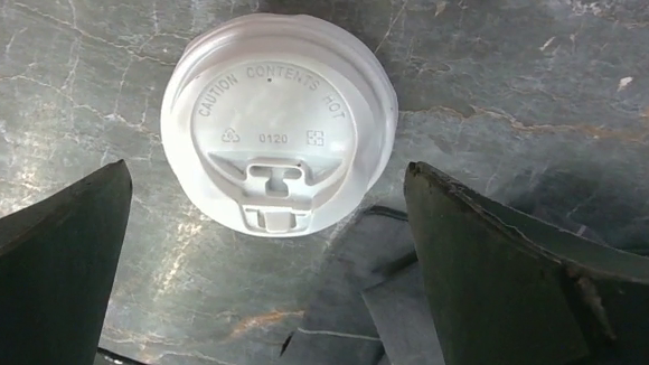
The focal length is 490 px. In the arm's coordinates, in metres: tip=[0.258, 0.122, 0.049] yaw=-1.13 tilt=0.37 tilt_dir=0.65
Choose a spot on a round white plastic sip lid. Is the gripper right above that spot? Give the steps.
Round white plastic sip lid: pixel (282, 111)
Where the gripper would land: (273, 126)
Error right in the image ≈ 0.003 m
Error up in the image ≈ 0.006 m
Image right, in the arm's axes = (cos(yaw), sin(yaw)) = (cos(-1.13), sin(-1.13)) = (0.427, -0.904)
Image up, in the arm's axes = (-sin(yaw), cos(yaw)) = (0.904, 0.427)
Move = error right × image right + error up × image up = 0.003 × (0.427, -0.904) + 0.006 × (0.904, 0.427) = (0.007, 0.000) m
Target = tip + move = (0.258, 0.122) + (0.007, 0.000) = (0.265, 0.122) m
Distance to move = √(0.007² + 0.000²) = 0.007 m
Lined up (within 0.02 m)? 0.007 < 0.02, so yes
